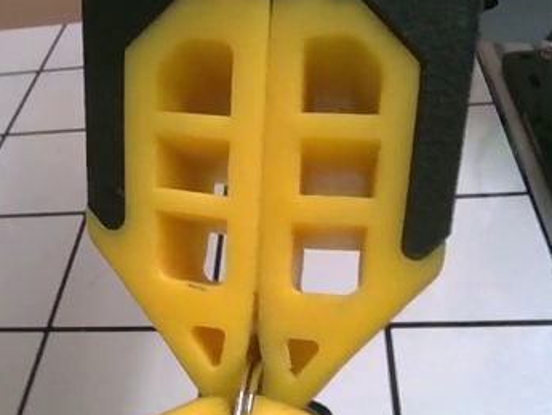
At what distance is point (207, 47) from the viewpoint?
0.088 m

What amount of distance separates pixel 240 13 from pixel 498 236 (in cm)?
34.6

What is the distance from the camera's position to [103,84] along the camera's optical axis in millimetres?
89

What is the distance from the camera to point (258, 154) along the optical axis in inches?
3.44

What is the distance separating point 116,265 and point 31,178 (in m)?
0.421

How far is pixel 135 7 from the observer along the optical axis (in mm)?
86

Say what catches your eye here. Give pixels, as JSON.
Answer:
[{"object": "keyring", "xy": [248, 383]}]

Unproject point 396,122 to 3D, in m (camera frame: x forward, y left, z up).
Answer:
(0.085, -0.016, 0.011)

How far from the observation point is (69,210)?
0.447m

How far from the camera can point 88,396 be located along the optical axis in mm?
340

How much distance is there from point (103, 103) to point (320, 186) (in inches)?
1.39

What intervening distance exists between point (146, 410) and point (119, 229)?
0.870 ft

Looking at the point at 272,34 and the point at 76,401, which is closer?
the point at 272,34

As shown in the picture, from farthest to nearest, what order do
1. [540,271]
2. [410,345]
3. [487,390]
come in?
[540,271]
[410,345]
[487,390]

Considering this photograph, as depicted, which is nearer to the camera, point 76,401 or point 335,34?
point 335,34

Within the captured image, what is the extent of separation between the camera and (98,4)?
86 millimetres

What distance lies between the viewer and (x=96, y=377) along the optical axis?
34.8cm

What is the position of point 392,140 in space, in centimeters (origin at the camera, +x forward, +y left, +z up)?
(8.6, -1.5, 0.9)
